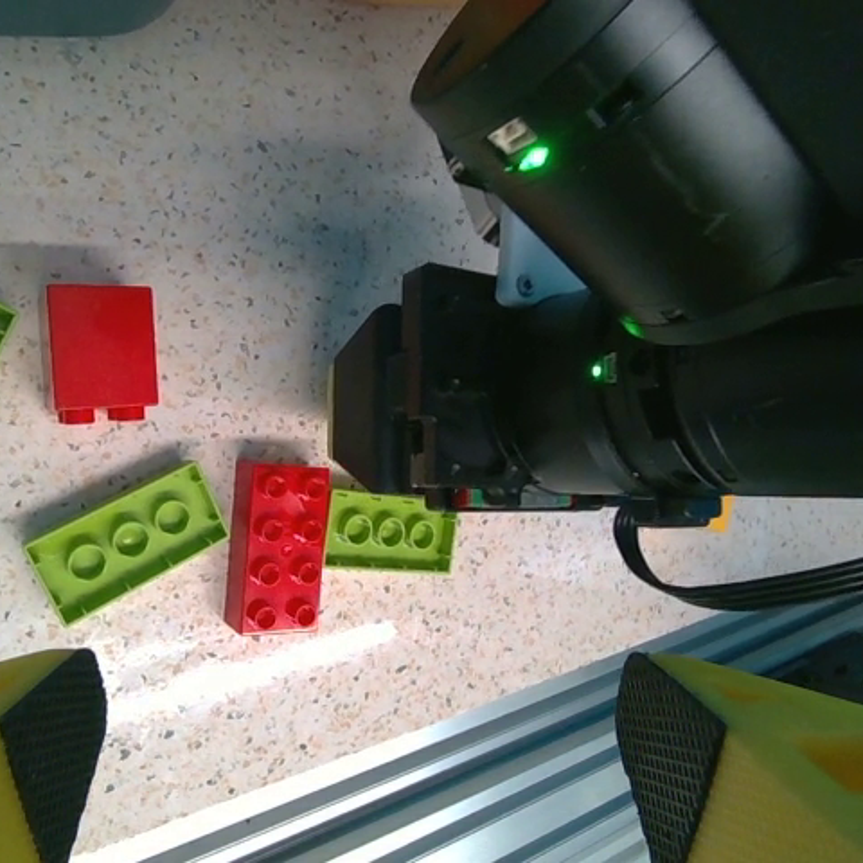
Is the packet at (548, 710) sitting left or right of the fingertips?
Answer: I can't tell, because I don't see any packet.
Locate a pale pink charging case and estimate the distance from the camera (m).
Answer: I can't find the pale pink charging case in this picture.
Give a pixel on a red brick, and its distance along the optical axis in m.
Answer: (279, 547), 0.26 m
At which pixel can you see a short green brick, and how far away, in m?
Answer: (389, 533), 0.30 m
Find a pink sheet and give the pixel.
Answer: I don't see the pink sheet anywhere in the frame.
